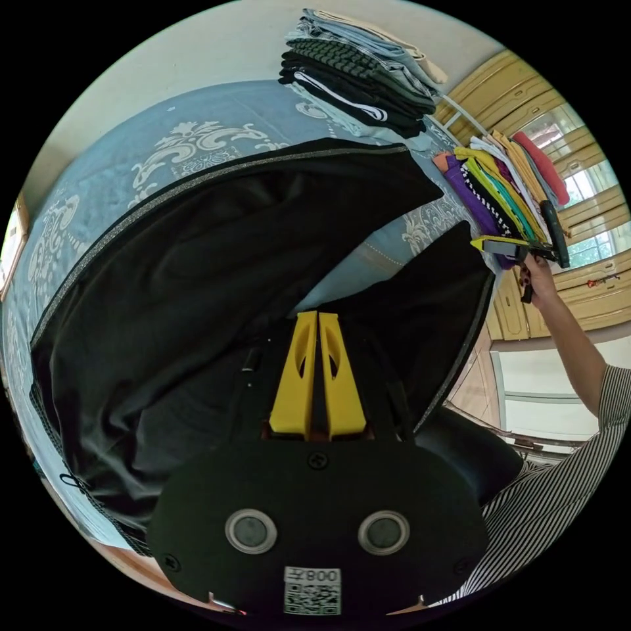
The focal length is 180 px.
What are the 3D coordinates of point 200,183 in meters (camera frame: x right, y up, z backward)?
(-0.167, 0.194, -0.185)

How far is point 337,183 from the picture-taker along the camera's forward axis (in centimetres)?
26.0

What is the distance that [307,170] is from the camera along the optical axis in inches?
9.59

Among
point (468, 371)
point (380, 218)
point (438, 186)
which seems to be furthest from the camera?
point (468, 371)

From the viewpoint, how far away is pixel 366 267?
26.2cm

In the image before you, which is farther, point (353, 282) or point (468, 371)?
point (468, 371)

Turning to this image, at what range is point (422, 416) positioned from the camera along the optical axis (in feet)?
0.78

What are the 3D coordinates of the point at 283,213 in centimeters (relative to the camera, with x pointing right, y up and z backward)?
(-4.7, 14.6, -22.5)

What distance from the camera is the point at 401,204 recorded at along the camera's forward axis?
306 millimetres

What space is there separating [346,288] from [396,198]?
0.24 meters

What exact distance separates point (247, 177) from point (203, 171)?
7.5 centimetres

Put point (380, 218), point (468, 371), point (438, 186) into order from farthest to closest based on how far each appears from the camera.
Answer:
point (468, 371) > point (438, 186) > point (380, 218)

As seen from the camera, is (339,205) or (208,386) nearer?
(208,386)

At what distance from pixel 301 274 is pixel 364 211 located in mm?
165

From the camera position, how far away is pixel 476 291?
1.090 ft

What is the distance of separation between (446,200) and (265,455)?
64.6cm

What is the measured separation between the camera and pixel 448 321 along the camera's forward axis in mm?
280

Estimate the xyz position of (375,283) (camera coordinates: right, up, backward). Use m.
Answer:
(0.084, 0.054, -0.260)

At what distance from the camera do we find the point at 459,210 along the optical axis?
40.2 centimetres

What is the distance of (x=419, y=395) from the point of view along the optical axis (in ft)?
0.79

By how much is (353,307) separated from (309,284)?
6.3cm

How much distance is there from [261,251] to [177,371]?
16.8cm

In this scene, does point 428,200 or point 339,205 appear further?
point 428,200
